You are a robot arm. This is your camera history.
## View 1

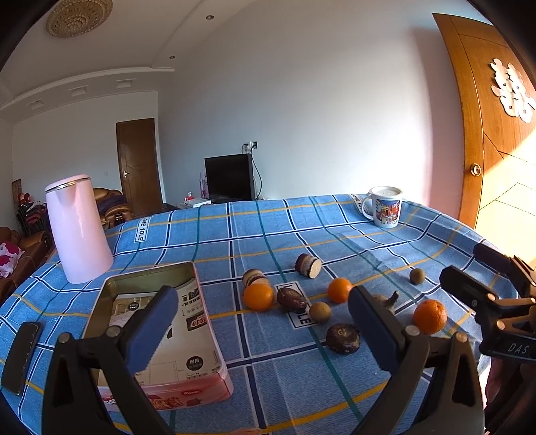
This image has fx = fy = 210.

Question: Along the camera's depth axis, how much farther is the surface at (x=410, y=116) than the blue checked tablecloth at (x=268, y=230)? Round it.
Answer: approximately 32 cm

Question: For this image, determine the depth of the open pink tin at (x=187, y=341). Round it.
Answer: approximately 20 cm

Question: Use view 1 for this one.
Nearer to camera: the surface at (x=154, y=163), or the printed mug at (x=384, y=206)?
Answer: the printed mug at (x=384, y=206)

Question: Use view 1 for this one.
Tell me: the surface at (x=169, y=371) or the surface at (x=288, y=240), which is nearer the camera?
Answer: the surface at (x=169, y=371)

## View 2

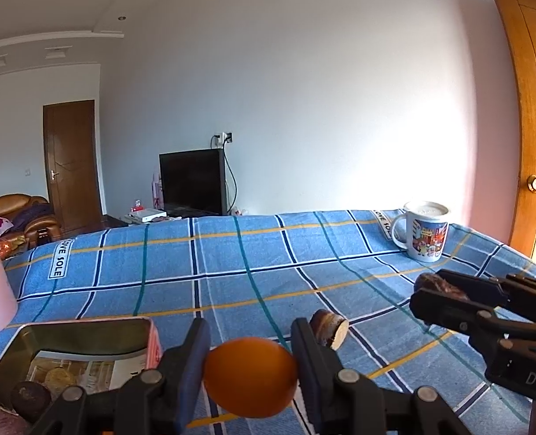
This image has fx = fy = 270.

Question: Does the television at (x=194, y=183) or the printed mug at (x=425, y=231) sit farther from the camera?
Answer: the television

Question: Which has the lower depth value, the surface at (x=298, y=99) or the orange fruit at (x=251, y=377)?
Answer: the orange fruit at (x=251, y=377)

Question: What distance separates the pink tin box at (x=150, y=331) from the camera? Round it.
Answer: approximately 18 cm

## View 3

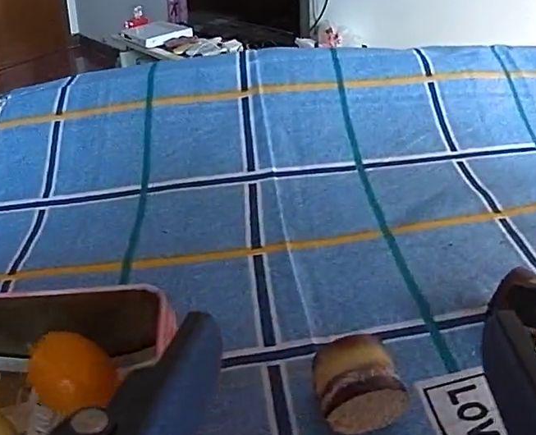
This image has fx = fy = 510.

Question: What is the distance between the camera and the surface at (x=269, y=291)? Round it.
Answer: approximately 26 cm

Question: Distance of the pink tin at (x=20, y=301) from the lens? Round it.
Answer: approximately 21 cm

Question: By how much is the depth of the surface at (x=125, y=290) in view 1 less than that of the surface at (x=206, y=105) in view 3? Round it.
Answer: 12 cm

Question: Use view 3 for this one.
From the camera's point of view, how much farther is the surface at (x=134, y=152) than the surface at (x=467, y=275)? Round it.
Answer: approximately 11 cm

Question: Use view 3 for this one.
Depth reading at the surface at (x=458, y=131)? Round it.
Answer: approximately 38 cm

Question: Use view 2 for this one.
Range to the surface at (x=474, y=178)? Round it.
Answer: approximately 89 cm

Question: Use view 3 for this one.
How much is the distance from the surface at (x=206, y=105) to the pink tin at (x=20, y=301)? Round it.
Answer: approximately 23 cm

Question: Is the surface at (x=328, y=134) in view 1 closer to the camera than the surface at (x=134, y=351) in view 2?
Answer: no

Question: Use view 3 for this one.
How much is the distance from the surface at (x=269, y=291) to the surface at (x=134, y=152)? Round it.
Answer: approximately 17 cm

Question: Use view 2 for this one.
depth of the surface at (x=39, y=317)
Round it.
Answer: approximately 24 cm

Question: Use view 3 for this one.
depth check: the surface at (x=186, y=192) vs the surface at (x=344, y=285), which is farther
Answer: the surface at (x=186, y=192)

